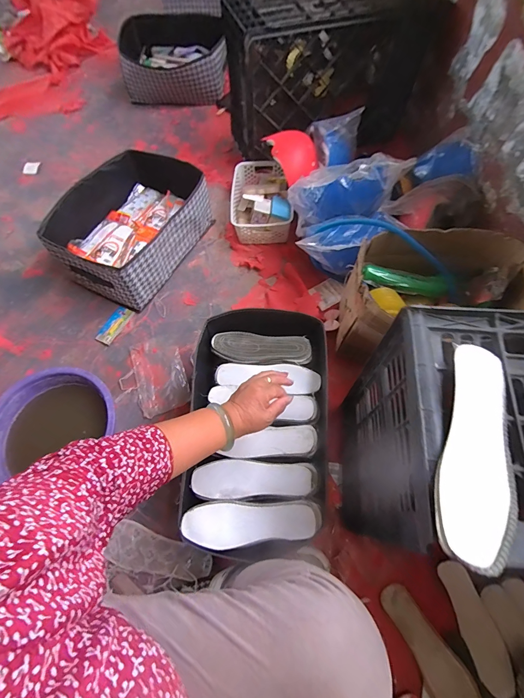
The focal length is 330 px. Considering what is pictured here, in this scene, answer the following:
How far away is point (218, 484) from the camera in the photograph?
62.0 centimetres

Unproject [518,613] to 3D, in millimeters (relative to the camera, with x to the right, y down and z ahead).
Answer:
(490, 506, 634)

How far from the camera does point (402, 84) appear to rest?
113.2 centimetres

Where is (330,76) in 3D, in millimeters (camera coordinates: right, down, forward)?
(219, -875, 1062)

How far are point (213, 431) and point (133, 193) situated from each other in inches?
38.12

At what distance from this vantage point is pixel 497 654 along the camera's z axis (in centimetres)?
60.6

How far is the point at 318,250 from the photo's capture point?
858mm

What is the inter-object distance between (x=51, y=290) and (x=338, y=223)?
34.91 inches

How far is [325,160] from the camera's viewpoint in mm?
995

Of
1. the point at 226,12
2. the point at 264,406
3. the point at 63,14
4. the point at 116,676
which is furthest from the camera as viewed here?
the point at 63,14

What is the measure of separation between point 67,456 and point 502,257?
0.897m

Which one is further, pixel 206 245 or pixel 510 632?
pixel 206 245

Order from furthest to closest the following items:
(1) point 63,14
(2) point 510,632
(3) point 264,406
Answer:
(1) point 63,14, (2) point 510,632, (3) point 264,406

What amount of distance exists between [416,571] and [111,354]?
0.899 m

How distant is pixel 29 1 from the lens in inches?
63.69

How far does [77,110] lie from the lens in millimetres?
1452

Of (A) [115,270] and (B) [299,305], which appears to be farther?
(B) [299,305]

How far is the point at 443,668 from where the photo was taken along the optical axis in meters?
0.595

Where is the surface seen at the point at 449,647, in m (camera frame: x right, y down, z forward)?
(0.357, 0.567, 0.631)

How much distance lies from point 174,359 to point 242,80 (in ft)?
2.807

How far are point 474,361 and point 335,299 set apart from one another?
641 millimetres

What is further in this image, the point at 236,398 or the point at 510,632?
the point at 510,632

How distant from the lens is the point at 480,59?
892 millimetres
